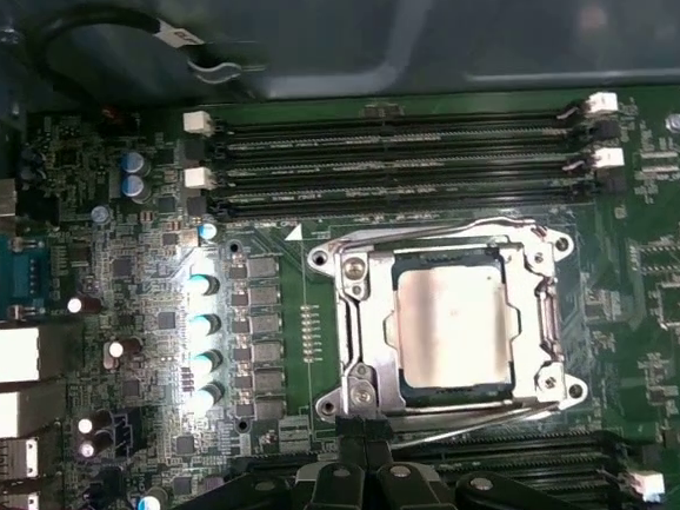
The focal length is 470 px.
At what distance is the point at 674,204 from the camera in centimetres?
18.7

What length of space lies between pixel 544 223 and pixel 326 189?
0.087 m

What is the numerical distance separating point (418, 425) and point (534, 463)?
0.046 m

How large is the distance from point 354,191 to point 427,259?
0.039 metres

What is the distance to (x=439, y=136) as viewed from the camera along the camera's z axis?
18.5 cm

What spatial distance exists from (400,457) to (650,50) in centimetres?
17.3

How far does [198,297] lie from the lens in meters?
0.177

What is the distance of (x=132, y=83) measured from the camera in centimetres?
16.5

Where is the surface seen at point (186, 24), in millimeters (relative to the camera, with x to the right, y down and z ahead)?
(-47, -70, 141)

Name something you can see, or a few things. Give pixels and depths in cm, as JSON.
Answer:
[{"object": "cpu", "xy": [451, 323], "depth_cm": 17.1}, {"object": "motherboard", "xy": [254, 325], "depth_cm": 17.1}]

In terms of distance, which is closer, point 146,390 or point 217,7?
point 217,7

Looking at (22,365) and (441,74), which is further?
(441,74)

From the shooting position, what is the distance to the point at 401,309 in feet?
0.564

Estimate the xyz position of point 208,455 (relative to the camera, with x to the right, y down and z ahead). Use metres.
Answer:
(-0.049, 0.075, 0.172)

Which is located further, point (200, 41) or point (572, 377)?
point (572, 377)

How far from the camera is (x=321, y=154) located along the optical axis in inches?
7.15

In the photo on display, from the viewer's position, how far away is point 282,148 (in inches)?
7.11

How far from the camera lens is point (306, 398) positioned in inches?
6.90
